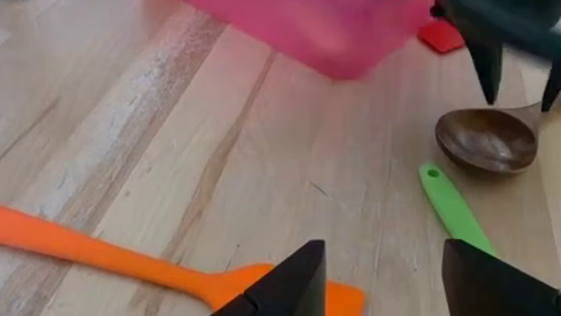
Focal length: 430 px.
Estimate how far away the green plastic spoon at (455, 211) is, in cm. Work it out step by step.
True size ≈ 1.8 cm
Endpoints: (440, 221), (467, 204)
Size in the image = √((467 - 440)² + (221 - 204)²) = 32 px
Depth = focal length × true size / size in the image = 430 × 1.8 / 32 = 24.2 cm
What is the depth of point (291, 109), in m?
0.281
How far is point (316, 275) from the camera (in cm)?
8.6
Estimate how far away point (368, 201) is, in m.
0.238
